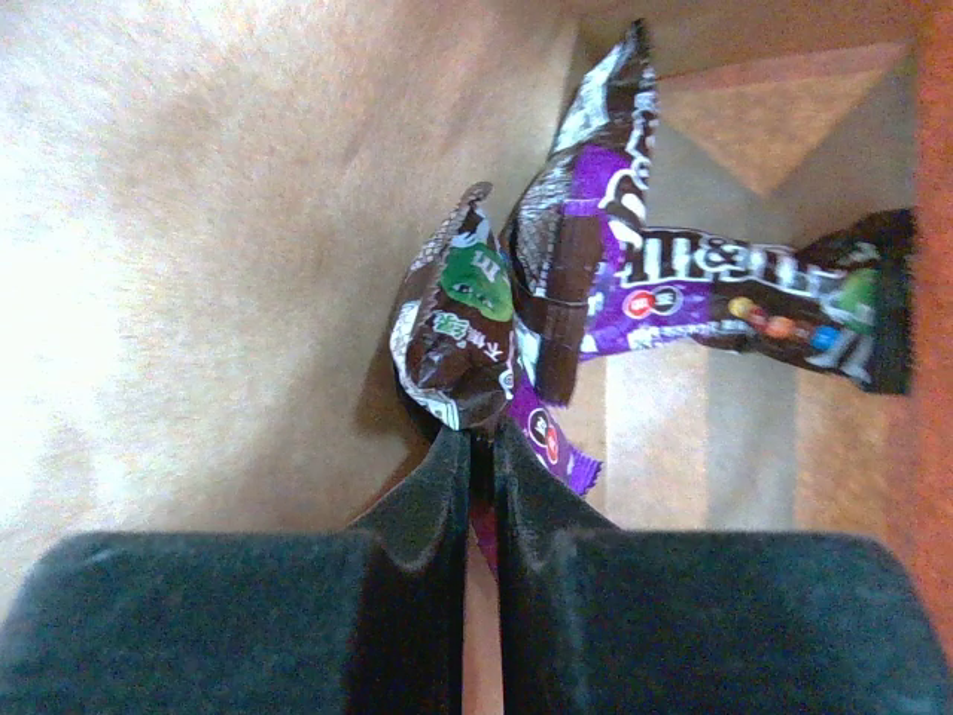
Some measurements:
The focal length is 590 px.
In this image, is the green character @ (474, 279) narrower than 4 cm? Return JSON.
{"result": true}
